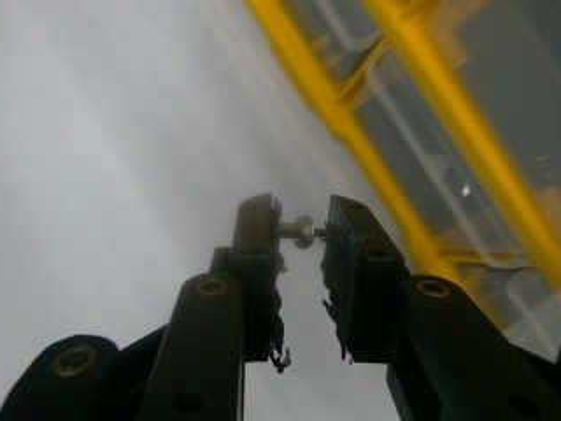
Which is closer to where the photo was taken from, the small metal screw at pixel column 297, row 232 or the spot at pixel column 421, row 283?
the spot at pixel column 421, row 283
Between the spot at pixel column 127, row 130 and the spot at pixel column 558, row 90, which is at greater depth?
the spot at pixel column 127, row 130
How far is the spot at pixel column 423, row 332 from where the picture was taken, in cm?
around 6.4 cm
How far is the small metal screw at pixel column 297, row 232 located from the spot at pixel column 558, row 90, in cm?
around 10.1 cm
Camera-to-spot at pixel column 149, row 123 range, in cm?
around 26.1 cm
